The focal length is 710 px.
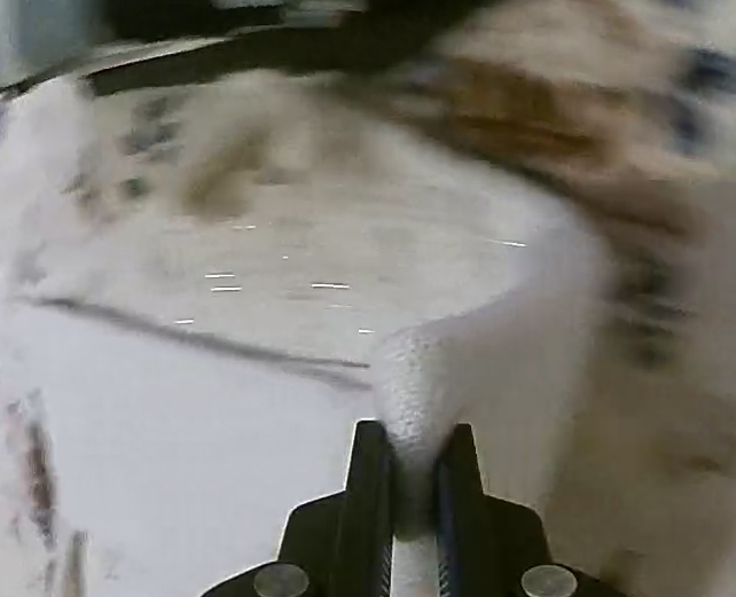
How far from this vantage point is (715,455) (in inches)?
6.14

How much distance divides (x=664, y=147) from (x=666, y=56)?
2.3 cm

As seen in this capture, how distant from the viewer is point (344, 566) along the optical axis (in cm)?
8.3

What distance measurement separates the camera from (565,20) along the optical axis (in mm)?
173

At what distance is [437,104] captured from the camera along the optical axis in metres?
0.201

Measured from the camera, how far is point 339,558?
8.4cm

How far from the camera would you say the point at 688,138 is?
0.156 meters

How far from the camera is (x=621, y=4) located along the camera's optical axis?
0.163 metres

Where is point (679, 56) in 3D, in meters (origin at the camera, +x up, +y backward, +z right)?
(0.060, -0.155, 0.077)

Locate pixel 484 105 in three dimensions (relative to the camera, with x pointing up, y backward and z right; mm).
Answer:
(55, -191, 33)

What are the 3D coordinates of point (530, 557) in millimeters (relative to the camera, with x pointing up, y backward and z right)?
(-34, -84, 21)

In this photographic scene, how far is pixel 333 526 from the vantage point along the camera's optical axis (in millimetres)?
93

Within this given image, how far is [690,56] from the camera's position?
0.153 meters
